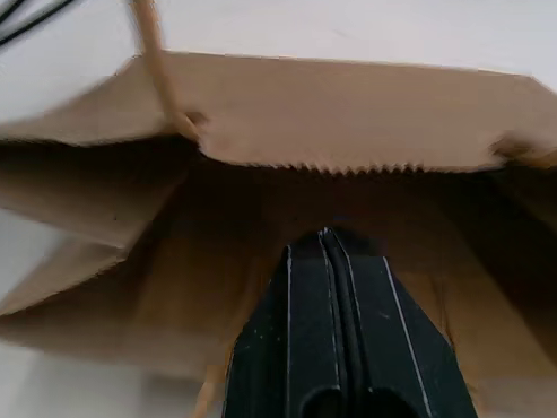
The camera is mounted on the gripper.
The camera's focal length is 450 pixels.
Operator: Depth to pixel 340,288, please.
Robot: 7.0 centimeters
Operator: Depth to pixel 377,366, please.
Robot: 5.8 centimeters
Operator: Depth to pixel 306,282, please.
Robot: 7.0 centimeters
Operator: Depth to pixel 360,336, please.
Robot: 6.2 centimeters
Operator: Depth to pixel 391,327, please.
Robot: 6.3 centimeters
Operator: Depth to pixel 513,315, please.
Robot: 13.1 centimeters
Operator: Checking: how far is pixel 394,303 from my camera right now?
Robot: 6.7 centimeters
